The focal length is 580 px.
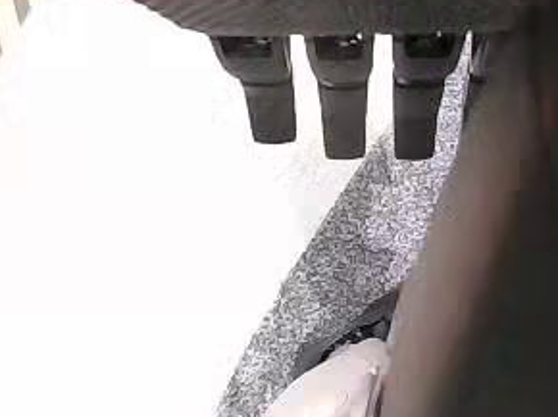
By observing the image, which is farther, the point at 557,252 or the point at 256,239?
the point at 256,239

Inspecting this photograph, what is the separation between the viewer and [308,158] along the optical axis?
62.8 centimetres

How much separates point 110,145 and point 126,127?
2.5 cm

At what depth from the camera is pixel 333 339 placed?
57.4cm

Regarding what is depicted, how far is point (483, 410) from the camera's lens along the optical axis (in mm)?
65

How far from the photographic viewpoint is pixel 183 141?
2.119 ft

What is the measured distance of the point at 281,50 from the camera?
0.14m

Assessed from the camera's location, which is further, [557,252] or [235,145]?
[235,145]

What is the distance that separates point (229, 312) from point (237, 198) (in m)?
0.12

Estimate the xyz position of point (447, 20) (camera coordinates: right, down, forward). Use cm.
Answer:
(2.2, -2.4, 7.1)

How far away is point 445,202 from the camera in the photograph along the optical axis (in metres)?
0.07

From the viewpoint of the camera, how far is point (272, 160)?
631 millimetres

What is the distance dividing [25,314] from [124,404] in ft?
0.45

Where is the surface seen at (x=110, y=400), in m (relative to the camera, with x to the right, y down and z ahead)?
(-0.162, 0.189, 0.612)

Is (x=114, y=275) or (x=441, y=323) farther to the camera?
(x=114, y=275)

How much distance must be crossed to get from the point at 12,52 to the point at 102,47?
9.9cm

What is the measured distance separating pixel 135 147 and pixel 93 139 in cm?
4.7

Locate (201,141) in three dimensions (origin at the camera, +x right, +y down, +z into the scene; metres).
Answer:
(-0.082, -0.073, 0.644)

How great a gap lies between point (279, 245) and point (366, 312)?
11.4 cm

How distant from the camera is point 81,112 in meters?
0.67

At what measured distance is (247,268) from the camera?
61.5 centimetres
